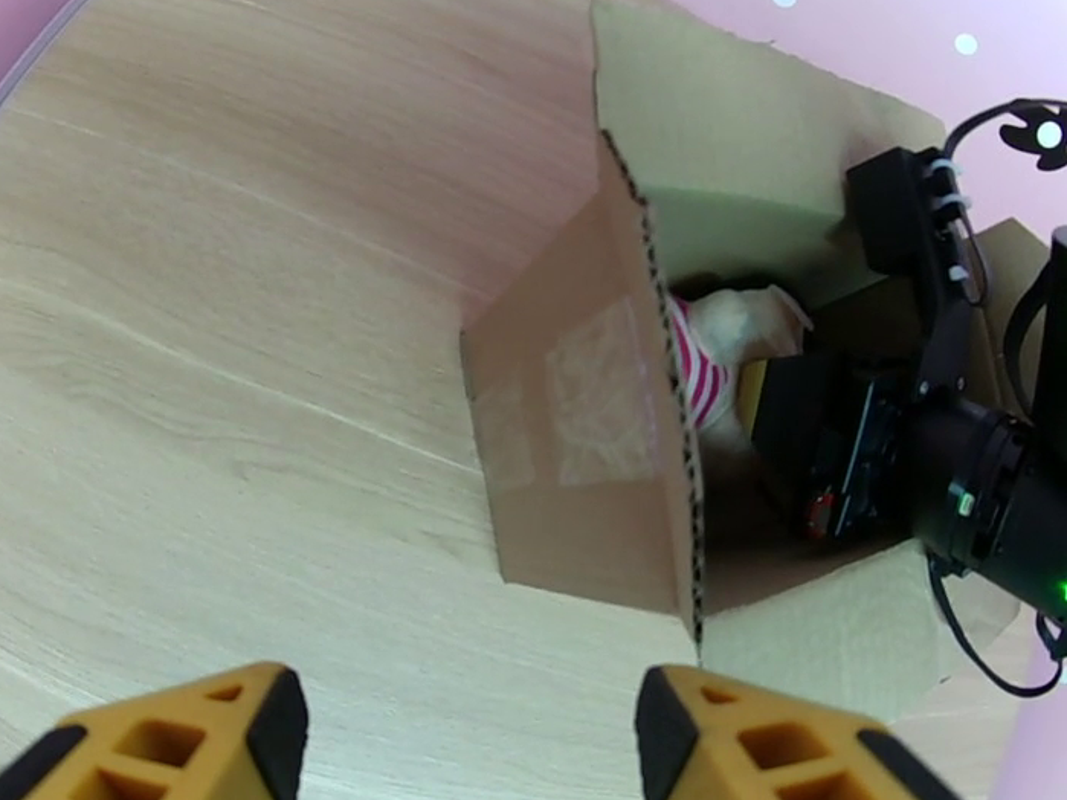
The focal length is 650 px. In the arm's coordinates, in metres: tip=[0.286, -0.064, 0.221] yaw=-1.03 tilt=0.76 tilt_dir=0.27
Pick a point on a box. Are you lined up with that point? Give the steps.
Box: pixel (730, 141)
Spot straight below the gripper: (356, 586)
Error right in the picture ≈ 0.104 m
Error up in the picture ≈ 0.151 m
Picture right, in the arm's axes = (cos(yaw), sin(yaw)) = (cos(-1.03), sin(-1.03)) = (0.515, -0.857)
Picture up, in the arm's axes = (-sin(yaw), cos(yaw)) = (0.857, 0.515)
Move = error right × picture right + error up × picture up = 0.104 × (0.515, -0.857) + 0.151 × (0.857, 0.515) = (0.183, -0.011) m
Target = tip + move = (0.286, -0.064) + (0.183, -0.011) = (0.469, -0.075) m
Distance to move = √(0.183² + (-0.011)²) = 0.183 m
Lined up (within 0.02 m)? 0.183 ≥ 0.02, so no
